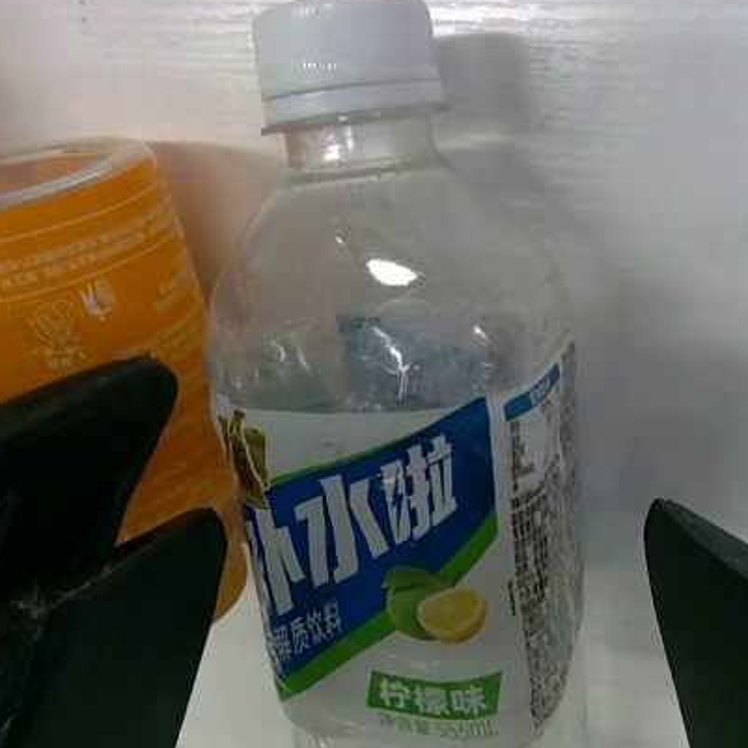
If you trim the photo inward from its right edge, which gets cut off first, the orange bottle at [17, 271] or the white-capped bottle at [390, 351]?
The white-capped bottle.
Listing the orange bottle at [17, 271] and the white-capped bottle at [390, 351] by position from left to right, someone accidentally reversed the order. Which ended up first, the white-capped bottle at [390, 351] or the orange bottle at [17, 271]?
The white-capped bottle.
